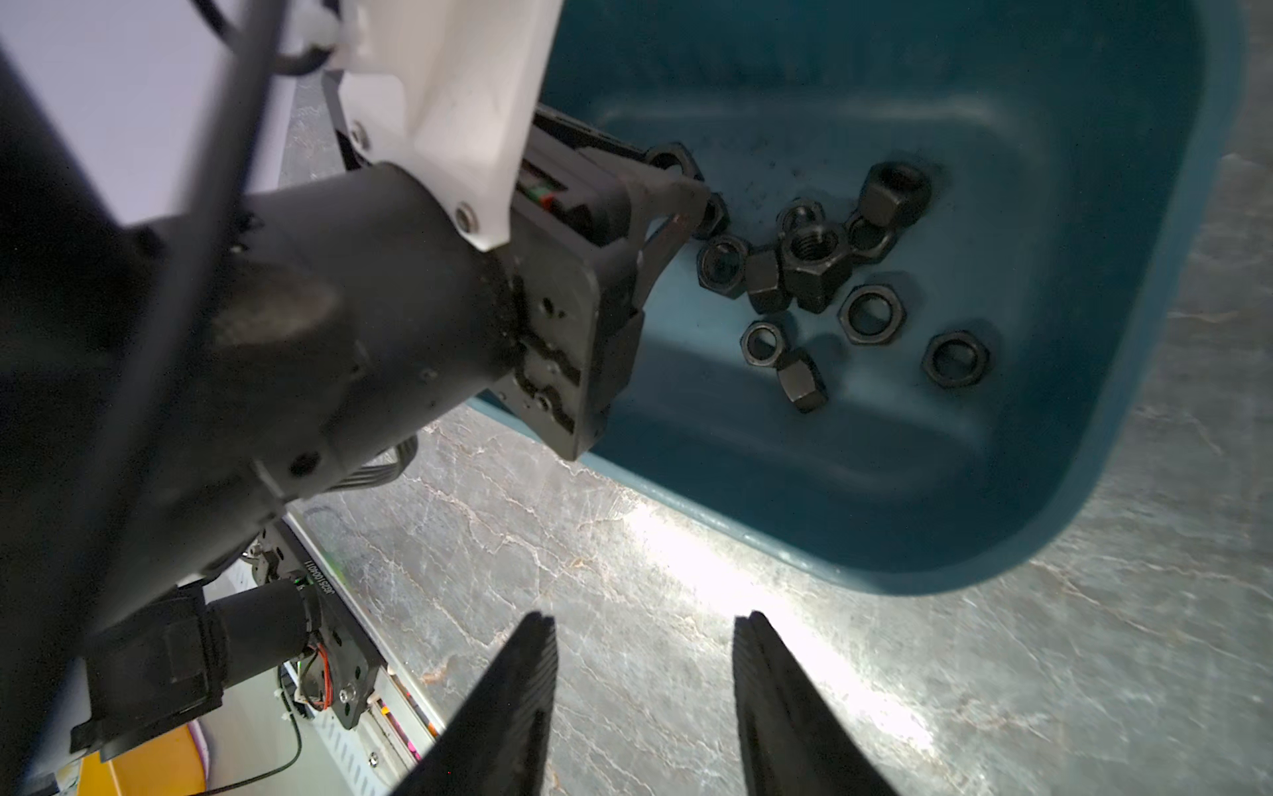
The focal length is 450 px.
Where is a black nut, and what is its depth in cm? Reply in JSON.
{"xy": [895, 197], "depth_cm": 15.2}
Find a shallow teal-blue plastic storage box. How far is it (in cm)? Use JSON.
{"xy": [1063, 109], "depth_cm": 13.0}
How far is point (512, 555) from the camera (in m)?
0.271
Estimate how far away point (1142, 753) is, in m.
0.137
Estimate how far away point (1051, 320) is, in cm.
14.2
